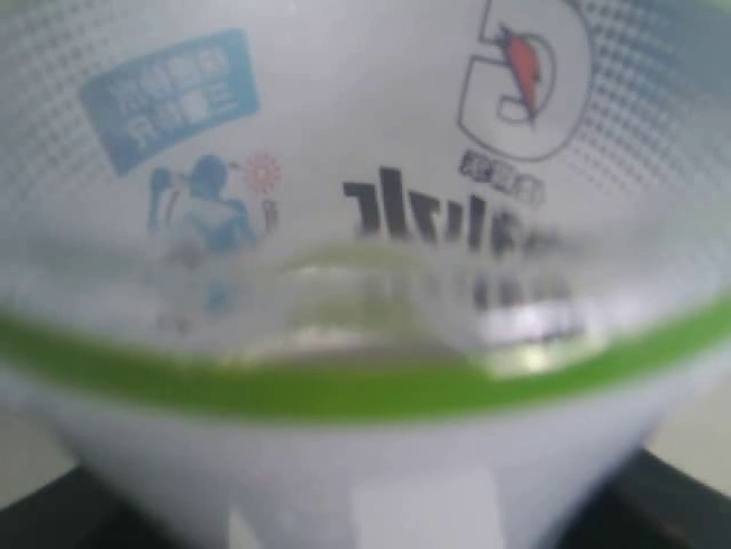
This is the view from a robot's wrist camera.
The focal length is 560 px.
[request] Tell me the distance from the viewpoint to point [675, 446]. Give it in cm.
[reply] 22.6 cm
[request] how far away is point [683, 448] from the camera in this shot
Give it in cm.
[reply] 22.6 cm
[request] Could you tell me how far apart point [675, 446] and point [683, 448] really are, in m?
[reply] 0.003 m
